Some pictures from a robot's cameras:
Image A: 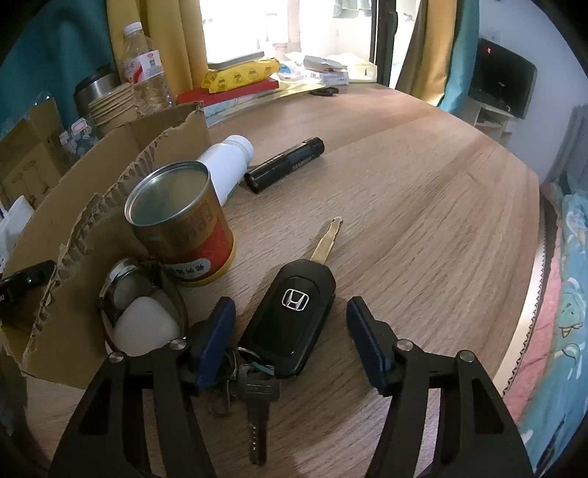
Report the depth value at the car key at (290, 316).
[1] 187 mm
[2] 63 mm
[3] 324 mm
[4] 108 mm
[4]
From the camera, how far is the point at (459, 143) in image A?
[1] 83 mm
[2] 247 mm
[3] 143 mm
[2]
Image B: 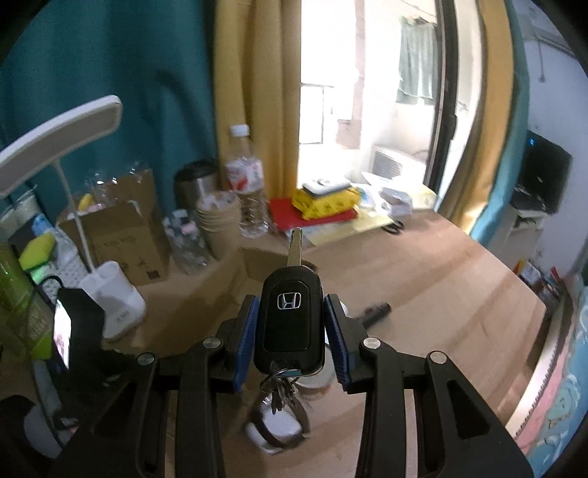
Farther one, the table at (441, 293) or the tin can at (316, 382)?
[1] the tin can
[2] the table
[2]
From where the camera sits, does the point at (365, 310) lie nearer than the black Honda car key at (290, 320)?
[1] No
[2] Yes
[1]
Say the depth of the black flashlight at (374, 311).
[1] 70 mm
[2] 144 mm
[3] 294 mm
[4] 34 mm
[3]
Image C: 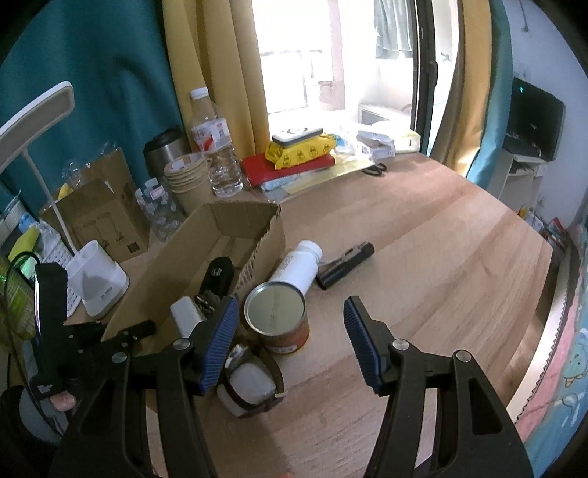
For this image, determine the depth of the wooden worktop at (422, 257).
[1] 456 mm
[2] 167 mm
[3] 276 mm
[3]
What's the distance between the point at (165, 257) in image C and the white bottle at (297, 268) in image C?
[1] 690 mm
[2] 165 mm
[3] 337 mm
[2]
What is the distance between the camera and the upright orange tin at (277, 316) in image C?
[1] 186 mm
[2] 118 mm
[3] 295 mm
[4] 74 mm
[1]
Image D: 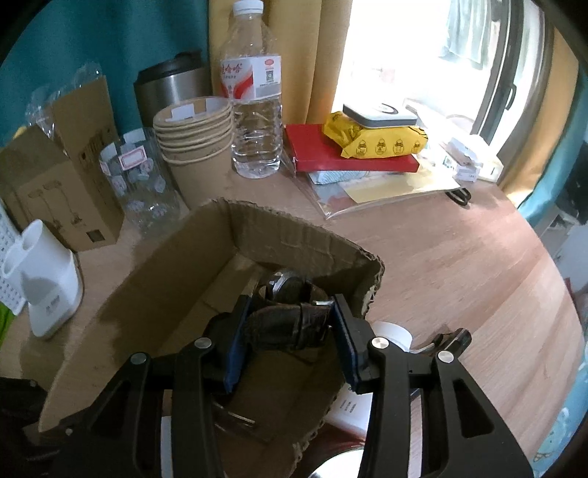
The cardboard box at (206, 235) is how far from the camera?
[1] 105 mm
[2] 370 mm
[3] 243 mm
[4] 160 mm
[4]
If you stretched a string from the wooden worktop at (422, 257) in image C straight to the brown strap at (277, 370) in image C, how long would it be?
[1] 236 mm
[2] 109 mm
[1]
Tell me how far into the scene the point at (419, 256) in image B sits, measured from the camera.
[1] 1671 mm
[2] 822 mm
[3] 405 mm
[3]
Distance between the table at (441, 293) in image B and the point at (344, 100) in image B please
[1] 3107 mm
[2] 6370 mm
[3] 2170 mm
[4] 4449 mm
[3]
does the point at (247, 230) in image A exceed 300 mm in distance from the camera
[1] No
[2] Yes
[1]
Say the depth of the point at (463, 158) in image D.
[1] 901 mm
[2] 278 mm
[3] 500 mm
[2]
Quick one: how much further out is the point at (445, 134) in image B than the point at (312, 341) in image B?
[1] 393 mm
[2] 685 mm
[2]
